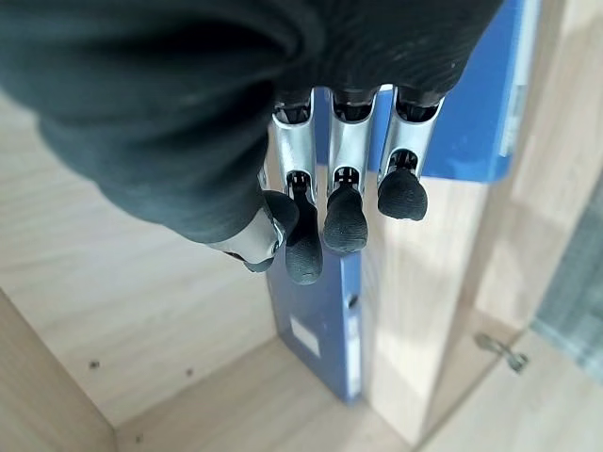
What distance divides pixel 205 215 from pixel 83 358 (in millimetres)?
495

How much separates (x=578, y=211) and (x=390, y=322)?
1.311 feet

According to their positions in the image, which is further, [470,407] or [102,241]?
[470,407]

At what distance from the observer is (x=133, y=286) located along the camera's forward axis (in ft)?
1.447

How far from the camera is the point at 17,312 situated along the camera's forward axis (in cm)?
36.2

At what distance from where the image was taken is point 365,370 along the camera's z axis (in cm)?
48.5

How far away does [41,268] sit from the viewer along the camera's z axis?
0.370 m

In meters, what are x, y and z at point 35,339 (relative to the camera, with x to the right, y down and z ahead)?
(-0.326, 0.129, 0.378)

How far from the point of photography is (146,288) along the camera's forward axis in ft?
1.488

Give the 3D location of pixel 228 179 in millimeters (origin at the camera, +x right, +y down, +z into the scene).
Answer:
(-12, -13, 62)

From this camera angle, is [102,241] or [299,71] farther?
[102,241]

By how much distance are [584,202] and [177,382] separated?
2.540 feet

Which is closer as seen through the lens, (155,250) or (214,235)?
(214,235)

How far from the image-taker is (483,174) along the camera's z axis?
25.3cm

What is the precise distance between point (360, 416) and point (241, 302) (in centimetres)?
28.8

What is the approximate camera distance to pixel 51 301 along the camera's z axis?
1.271 feet

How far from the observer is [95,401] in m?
0.464
